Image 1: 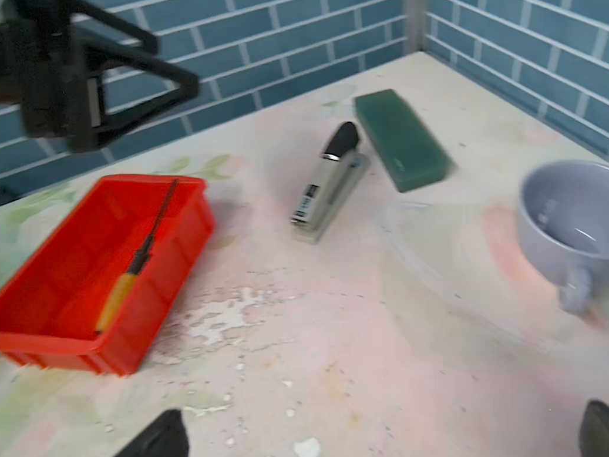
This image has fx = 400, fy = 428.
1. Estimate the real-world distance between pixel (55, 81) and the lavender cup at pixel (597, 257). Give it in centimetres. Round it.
38cm
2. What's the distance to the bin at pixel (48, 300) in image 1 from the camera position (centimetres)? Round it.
46cm
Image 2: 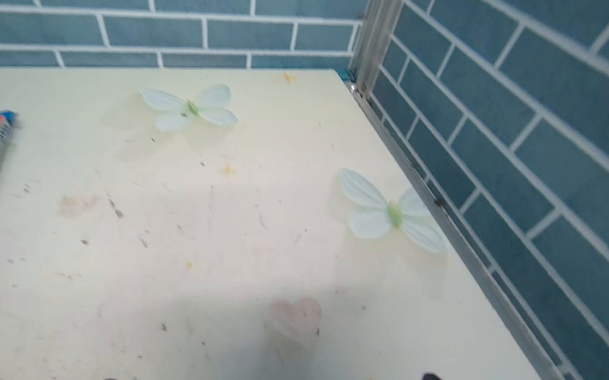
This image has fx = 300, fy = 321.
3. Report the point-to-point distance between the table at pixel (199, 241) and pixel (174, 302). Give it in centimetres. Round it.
5cm
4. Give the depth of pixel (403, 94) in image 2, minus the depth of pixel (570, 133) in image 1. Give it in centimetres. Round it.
-7cm
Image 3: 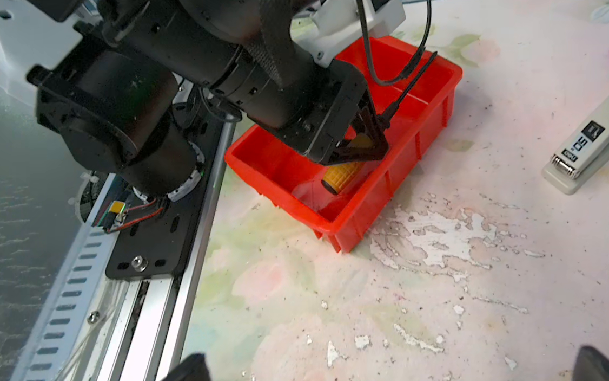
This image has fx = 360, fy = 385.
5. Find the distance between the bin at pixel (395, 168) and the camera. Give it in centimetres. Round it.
32cm
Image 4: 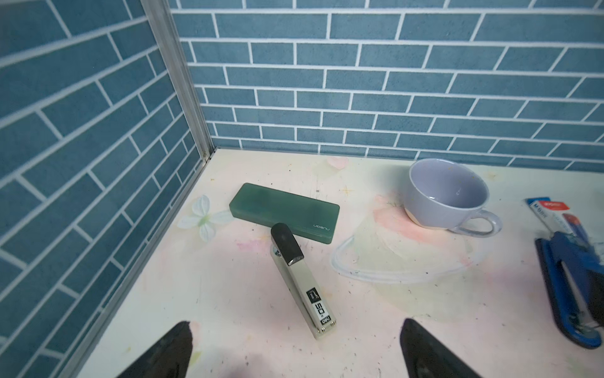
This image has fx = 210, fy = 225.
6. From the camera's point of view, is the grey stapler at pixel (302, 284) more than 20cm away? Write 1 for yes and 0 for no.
1
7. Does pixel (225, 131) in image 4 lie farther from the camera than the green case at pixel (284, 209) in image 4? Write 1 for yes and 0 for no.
1
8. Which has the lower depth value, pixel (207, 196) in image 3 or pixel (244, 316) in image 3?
pixel (244, 316) in image 3
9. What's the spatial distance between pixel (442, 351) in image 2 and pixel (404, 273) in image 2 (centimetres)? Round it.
6cm
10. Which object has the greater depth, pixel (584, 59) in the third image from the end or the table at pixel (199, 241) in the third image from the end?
pixel (584, 59) in the third image from the end
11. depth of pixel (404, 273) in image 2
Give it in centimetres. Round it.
26cm
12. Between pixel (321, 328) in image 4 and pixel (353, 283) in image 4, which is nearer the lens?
pixel (321, 328) in image 4
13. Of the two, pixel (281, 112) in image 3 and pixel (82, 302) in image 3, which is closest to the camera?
pixel (281, 112) in image 3
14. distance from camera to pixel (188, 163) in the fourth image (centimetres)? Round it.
54cm
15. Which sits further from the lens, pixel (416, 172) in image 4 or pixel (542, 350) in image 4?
pixel (416, 172) in image 4
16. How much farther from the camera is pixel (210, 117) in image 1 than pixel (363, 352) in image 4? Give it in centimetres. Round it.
45cm
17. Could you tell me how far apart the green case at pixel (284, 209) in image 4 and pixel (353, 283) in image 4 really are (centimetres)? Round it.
16cm
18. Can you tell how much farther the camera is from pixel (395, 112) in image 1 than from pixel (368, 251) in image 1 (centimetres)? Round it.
12cm
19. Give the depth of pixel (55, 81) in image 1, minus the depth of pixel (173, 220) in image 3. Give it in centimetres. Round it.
-14cm
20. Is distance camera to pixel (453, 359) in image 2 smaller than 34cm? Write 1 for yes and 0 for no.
1
